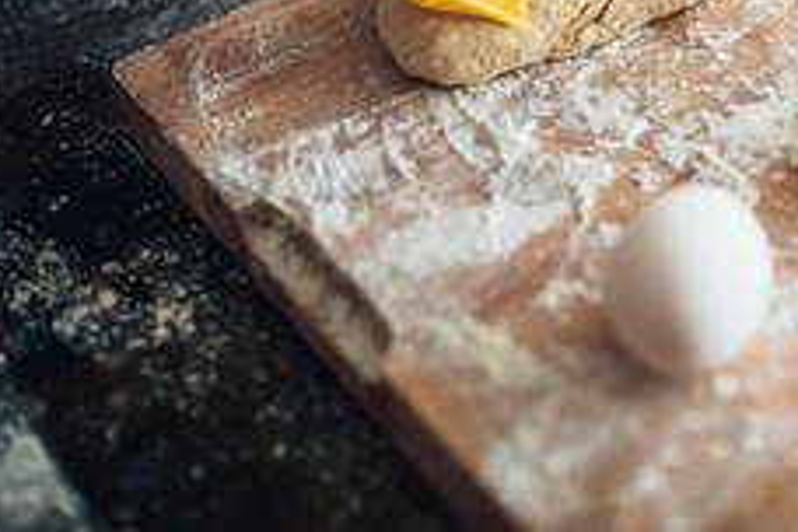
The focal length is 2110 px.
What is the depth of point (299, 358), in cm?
66.8
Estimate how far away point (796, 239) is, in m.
0.668
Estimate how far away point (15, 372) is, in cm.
66.1
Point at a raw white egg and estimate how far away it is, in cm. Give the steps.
Position in the image: (691, 281)
Opposite edges: (663, 372), (719, 190)
Span in pixels = sqrt((719 - 663)^2 + (372 - 190)^2) = 190 px
Actual span: about 5.5 cm
Distance = focal length * actual span / span in pixels = 2110 * 5.5 / 190 = 61.1 cm
